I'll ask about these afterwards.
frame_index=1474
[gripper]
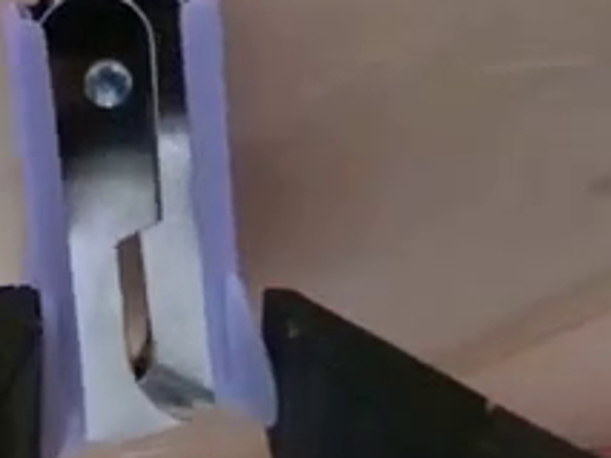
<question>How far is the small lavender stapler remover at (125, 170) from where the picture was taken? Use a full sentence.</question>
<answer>The camera sees the small lavender stapler remover at (125, 170) at a depth of 106 millimeters.</answer>
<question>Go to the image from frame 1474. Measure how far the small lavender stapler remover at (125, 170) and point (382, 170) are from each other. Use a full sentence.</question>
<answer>From the small lavender stapler remover at (125, 170) to point (382, 170) it is 33 millimeters.</answer>
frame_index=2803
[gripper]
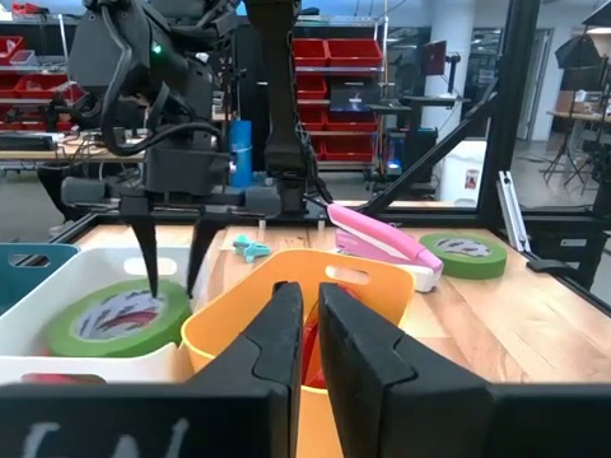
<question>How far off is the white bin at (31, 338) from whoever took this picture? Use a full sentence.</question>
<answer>The camera sees the white bin at (31, 338) at a depth of 314 millimeters.</answer>
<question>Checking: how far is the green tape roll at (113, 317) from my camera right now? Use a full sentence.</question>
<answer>From where the picture was taken, the green tape roll at (113, 317) is about 350 millimeters away.</answer>
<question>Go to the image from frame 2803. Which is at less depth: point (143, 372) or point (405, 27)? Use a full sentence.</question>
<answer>Looking at point (143, 372) and point (405, 27), the camera sits closer to point (143, 372).</answer>
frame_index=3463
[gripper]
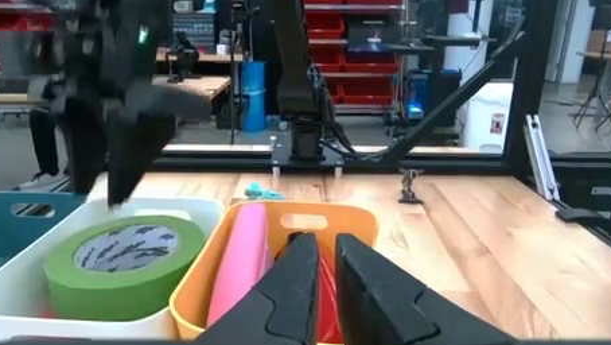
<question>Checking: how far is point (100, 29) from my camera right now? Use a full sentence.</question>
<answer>Relative to the camera, point (100, 29) sits at a depth of 309 millimeters.</answer>
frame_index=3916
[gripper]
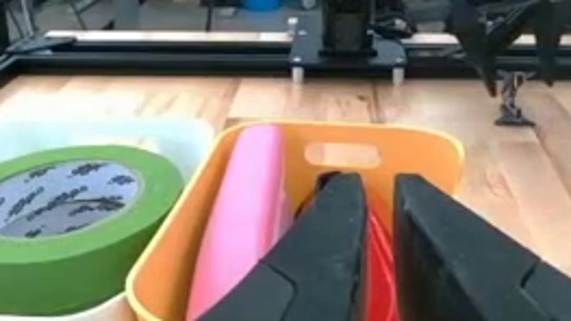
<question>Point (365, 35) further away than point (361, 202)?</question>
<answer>yes</answer>
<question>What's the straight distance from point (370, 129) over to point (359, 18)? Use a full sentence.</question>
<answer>The direct distance between point (370, 129) and point (359, 18) works out to 329 millimeters.</answer>
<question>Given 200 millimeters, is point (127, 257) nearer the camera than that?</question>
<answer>no</answer>
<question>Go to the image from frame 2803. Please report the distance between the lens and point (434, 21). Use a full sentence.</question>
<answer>Point (434, 21) is at a depth of 3832 millimeters.</answer>
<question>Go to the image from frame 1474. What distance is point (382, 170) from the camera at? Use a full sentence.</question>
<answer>Point (382, 170) lies at roughly 120 millimeters from the camera.</answer>
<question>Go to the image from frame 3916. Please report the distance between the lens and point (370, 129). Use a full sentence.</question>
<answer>Point (370, 129) sits 437 millimeters from the camera.</answer>
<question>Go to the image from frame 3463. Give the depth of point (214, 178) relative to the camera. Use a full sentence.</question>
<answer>The distance from the camera to point (214, 178) comes out to 732 millimeters.</answer>
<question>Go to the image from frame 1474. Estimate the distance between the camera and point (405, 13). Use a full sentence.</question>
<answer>From where the picture was taken, point (405, 13) is about 108 millimeters away.</answer>
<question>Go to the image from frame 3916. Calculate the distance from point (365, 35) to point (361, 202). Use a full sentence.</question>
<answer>The distance of point (365, 35) from point (361, 202) is about 675 millimeters.</answer>
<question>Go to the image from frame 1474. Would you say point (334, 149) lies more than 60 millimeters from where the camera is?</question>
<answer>yes</answer>
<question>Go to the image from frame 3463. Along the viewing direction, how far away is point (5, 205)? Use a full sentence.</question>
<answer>From the lens, point (5, 205) is about 443 millimeters away.</answer>
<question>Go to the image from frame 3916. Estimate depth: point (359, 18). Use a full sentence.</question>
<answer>As far as I can tell, point (359, 18) is 737 millimeters from the camera.</answer>
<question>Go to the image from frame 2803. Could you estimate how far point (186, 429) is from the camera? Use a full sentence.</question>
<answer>Point (186, 429) sits 35 millimeters from the camera.</answer>
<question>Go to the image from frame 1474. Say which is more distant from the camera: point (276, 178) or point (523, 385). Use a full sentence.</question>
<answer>When point (276, 178) and point (523, 385) are compared by camera distance, the farther is point (523, 385).</answer>
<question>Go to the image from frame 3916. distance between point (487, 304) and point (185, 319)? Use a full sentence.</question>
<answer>Going straight from point (487, 304) to point (185, 319) covers 265 millimeters.</answer>
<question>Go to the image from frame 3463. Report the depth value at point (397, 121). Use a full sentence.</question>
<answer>Point (397, 121) appears at a camera distance of 3700 millimeters.</answer>
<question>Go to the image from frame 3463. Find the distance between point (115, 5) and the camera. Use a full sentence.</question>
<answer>The distance between the lens and point (115, 5) is 314 millimeters.</answer>
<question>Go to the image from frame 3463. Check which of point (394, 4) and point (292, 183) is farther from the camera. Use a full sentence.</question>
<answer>Between point (394, 4) and point (292, 183), the object deeper in the scene is point (394, 4).</answer>
